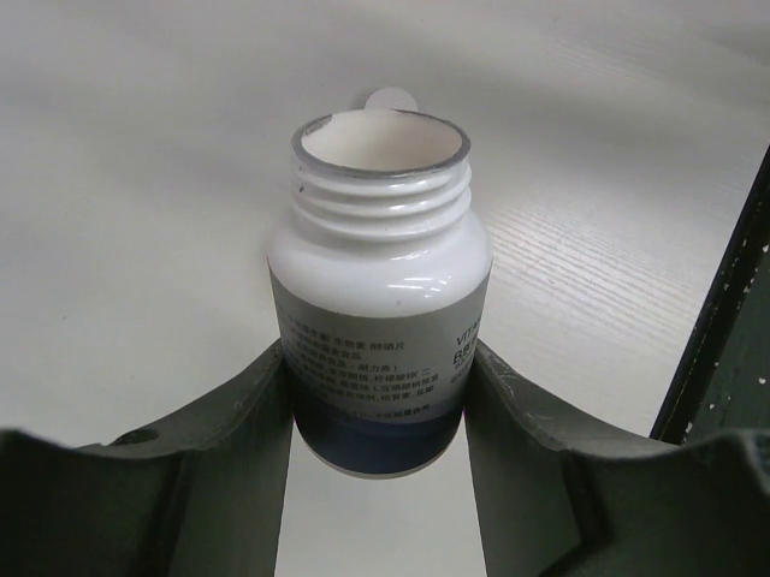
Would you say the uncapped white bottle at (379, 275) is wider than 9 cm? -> no
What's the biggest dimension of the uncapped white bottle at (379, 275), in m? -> 0.094 m
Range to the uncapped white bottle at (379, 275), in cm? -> 9.3 cm
